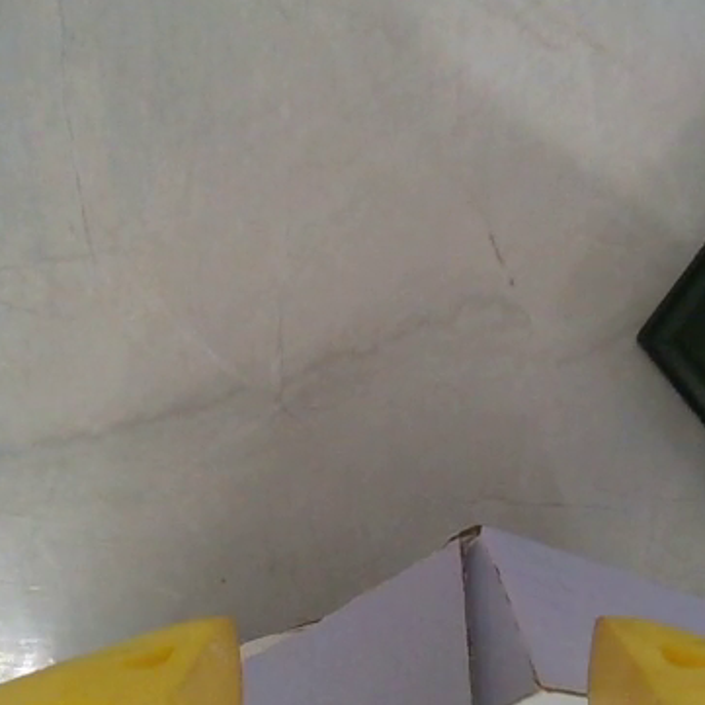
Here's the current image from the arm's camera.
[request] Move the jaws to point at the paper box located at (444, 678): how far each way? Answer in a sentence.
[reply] Move 4mm to the right and 17mm down.
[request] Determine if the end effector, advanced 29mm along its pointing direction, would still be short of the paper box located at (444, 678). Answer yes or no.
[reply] No
